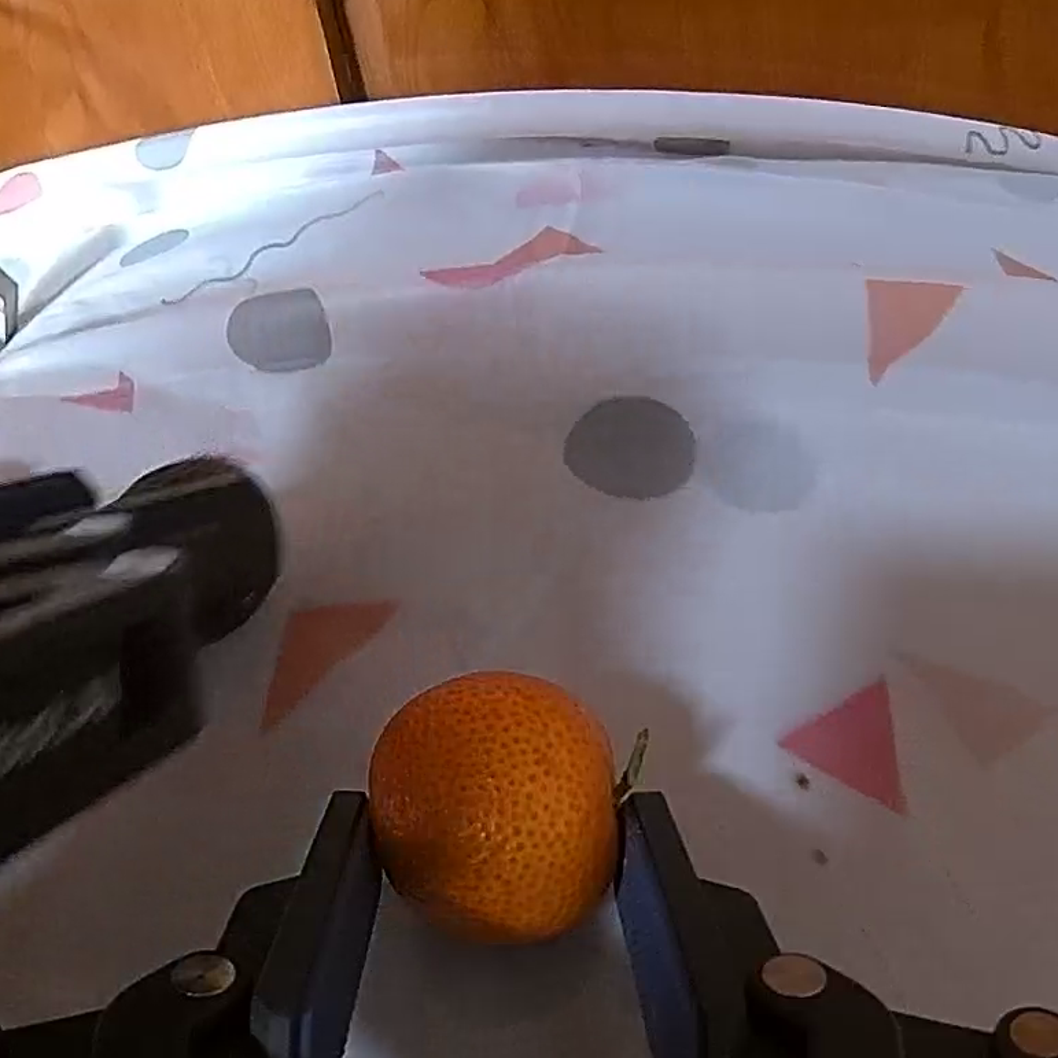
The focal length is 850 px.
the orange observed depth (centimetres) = 10.3
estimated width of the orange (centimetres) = 3.4
